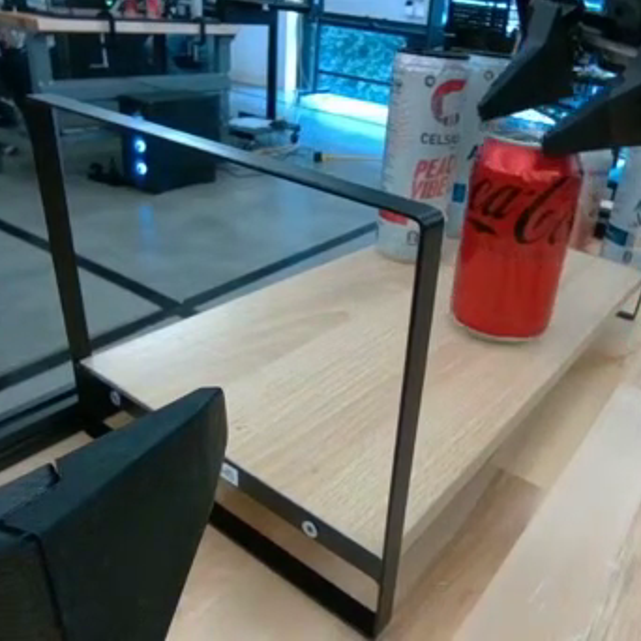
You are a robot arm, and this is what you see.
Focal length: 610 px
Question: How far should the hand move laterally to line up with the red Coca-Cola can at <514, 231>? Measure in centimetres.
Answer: 6.6 centimetres to the right

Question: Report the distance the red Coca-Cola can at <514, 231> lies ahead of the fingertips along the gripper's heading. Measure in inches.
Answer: around 10.1 inches

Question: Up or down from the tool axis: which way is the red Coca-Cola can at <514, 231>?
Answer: down

